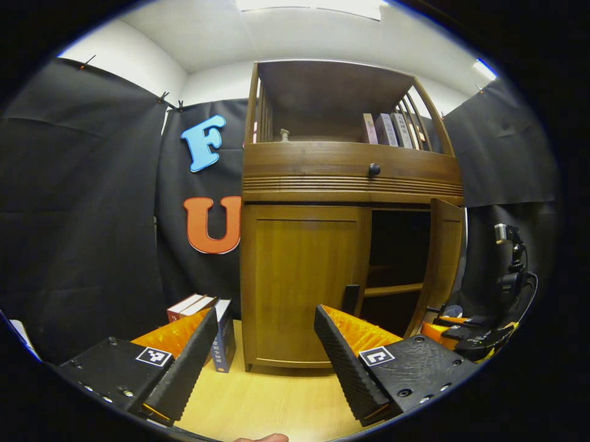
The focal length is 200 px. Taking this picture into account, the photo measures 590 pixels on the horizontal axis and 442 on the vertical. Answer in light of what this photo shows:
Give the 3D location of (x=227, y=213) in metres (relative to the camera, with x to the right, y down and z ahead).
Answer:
(-0.299, -0.036, 0.831)

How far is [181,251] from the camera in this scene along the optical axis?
2.666 feet

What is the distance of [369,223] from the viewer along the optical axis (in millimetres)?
385

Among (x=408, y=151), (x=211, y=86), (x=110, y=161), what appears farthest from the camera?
(x=211, y=86)

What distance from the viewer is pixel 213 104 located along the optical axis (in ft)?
2.865

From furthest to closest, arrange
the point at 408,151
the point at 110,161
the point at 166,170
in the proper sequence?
the point at 166,170
the point at 110,161
the point at 408,151

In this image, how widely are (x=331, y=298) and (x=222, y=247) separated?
60.3 centimetres

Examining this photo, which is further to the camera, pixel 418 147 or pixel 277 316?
pixel 418 147

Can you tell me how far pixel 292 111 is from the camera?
752mm

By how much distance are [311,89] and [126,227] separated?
96.7cm

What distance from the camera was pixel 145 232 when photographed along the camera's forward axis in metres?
0.669

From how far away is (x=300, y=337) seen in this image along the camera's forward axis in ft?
1.313

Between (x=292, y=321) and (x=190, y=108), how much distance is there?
1.266 meters

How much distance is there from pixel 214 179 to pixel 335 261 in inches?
27.90

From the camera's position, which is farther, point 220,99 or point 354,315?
point 220,99

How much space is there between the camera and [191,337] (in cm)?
8.6

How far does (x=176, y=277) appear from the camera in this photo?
32.38 inches

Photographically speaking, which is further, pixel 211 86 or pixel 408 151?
pixel 211 86

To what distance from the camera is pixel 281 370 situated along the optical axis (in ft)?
1.434

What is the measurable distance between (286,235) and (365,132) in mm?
560

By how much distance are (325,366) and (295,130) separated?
3.342 feet

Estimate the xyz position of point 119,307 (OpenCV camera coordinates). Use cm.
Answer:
(-68.7, 40.1, 47.2)

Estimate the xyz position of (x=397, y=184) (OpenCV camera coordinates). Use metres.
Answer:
(0.224, -0.089, 0.379)
